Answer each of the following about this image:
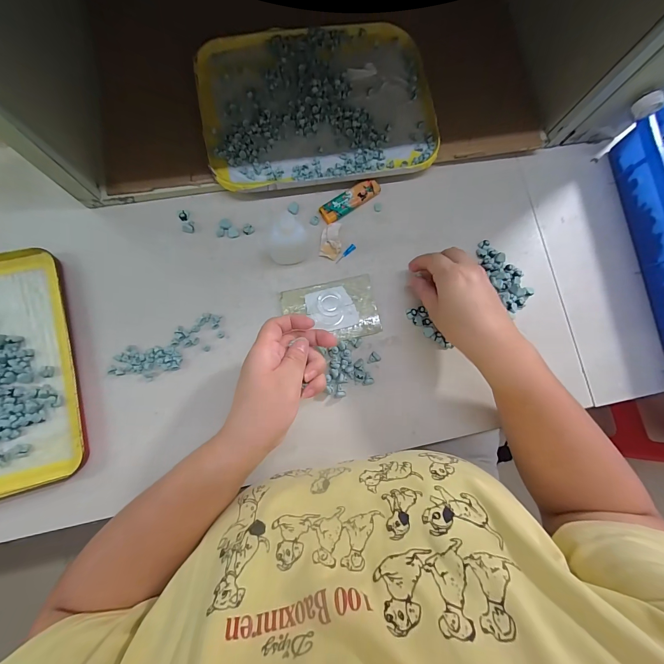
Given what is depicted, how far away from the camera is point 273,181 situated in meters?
0.351

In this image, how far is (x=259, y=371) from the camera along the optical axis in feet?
0.814

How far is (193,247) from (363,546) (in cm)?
33.6

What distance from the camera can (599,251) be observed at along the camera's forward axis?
1.297 feet

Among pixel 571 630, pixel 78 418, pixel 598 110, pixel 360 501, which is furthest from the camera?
pixel 598 110

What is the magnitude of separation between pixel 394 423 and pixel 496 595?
6.86 inches

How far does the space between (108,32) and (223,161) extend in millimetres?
218

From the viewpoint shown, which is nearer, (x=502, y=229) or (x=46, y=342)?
(x=46, y=342)

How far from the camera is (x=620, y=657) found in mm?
144

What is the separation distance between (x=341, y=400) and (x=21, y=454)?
32.3 centimetres

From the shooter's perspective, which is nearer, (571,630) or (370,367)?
(571,630)

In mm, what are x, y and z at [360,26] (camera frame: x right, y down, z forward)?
(37, -393, 397)

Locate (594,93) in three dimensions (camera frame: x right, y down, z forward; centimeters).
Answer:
(29.2, -26.4, 34.2)

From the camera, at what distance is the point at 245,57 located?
0.378 m

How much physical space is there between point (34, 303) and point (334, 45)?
1.521 ft

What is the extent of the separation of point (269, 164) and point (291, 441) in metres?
0.314

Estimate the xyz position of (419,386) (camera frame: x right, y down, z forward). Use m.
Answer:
(0.099, 0.062, 0.350)

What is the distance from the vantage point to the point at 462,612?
170 millimetres

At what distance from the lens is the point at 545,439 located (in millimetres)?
269

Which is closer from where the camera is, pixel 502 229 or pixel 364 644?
pixel 364 644

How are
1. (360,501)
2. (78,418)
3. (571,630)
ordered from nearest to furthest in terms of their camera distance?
(571,630), (360,501), (78,418)

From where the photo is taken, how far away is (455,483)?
24.1 centimetres

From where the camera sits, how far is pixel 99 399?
1.049ft
